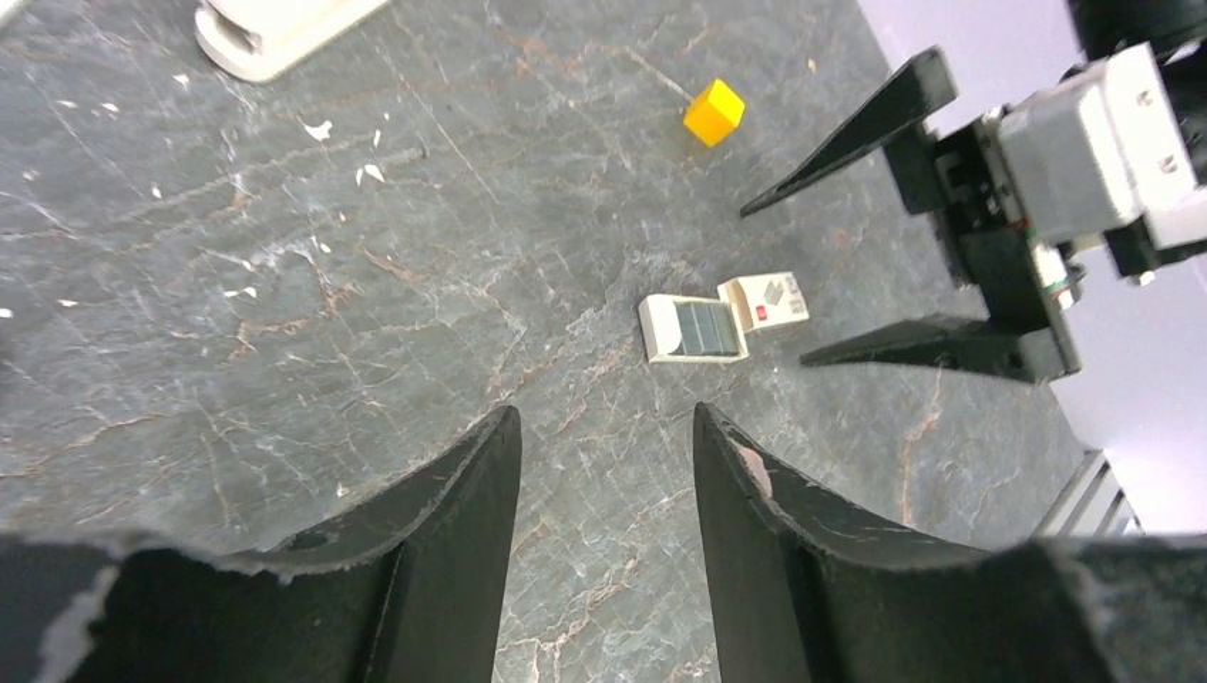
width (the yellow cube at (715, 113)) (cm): 3
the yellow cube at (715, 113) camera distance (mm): 373
